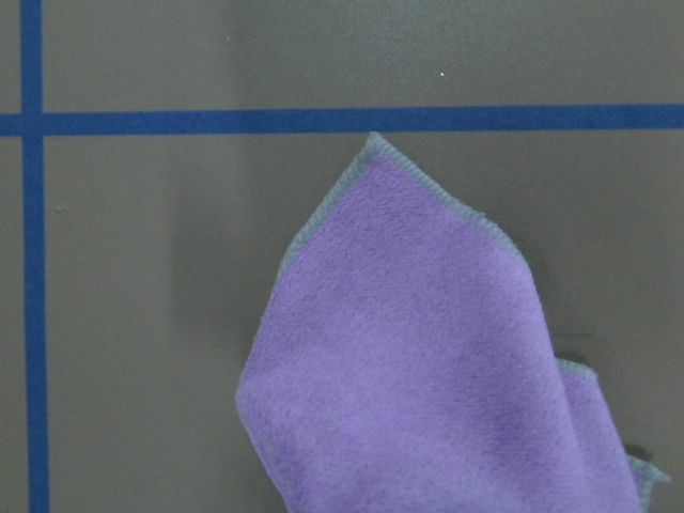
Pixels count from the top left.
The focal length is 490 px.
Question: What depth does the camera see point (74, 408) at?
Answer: 22.2 cm.

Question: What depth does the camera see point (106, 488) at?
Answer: 22.3 cm.

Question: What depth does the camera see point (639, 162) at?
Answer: 20.0 cm.

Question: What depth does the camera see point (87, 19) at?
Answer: 21.3 cm.

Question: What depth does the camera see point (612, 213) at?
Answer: 20.2 cm.

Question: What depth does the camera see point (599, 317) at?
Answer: 20.5 cm.

